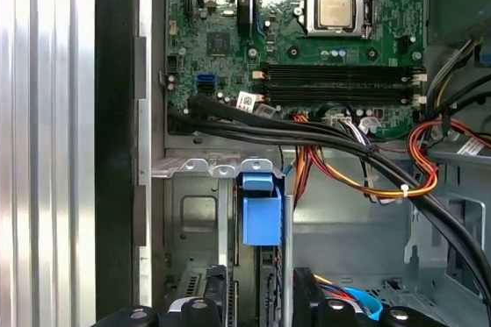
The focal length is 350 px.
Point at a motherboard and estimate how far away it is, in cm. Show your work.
Pixel: (292, 19)
Endpoints: (167, 30), (422, 33)
Apparent size = √((422 − 167)² + (33 − 30)²) = 255 px
Physical size ≈ 24.2 cm
Distance = focal length × physical size / apparent size = 350 × 24.2 / 255 = 33.2 cm
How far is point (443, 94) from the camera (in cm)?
33.2
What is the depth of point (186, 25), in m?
0.325
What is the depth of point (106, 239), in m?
0.172
